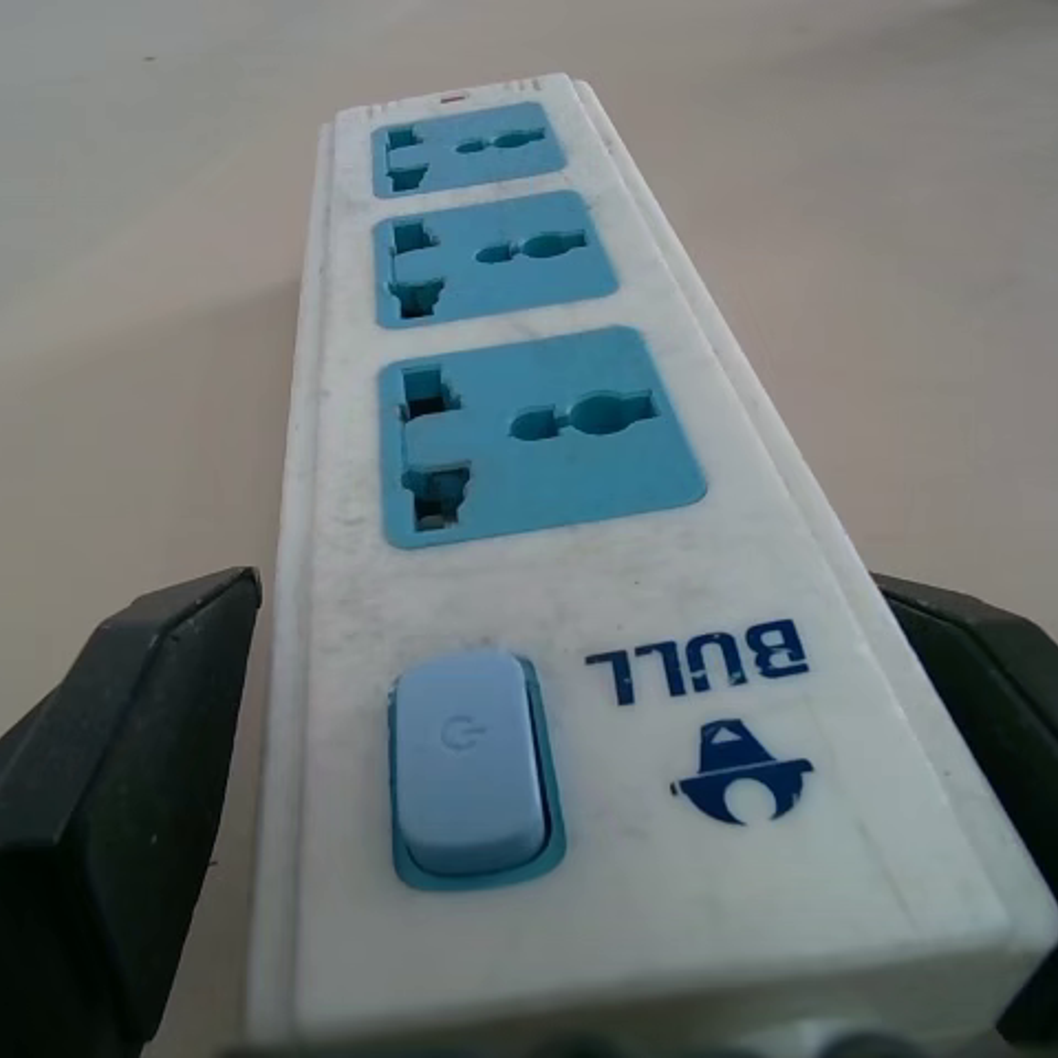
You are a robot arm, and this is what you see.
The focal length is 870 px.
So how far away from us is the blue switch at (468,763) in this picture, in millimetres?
It's about 68 mm away.
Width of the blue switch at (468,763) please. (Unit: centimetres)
About 1.2 cm, judging by the image.
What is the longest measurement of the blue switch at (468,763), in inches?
Somewhere around 0.7 in.
